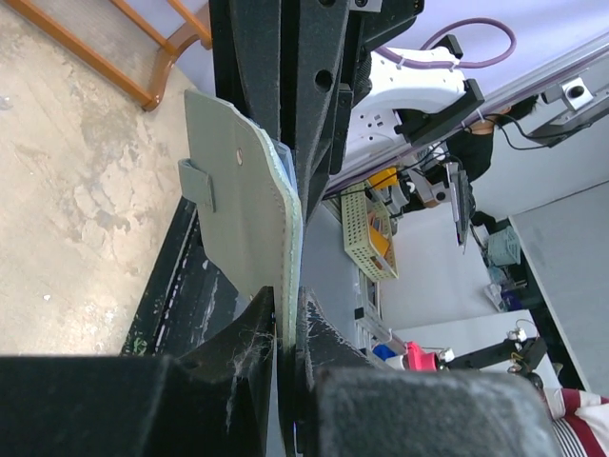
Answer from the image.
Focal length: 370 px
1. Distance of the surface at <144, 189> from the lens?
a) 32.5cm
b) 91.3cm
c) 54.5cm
c) 54.5cm
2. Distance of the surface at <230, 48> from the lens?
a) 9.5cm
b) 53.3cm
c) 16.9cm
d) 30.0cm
c) 16.9cm
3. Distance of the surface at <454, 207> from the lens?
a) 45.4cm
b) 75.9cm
b) 75.9cm
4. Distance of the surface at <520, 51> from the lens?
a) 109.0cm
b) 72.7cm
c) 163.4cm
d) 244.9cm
b) 72.7cm
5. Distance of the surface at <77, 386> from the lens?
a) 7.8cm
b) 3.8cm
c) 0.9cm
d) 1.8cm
b) 3.8cm
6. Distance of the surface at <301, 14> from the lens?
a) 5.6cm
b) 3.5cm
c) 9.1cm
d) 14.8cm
d) 14.8cm
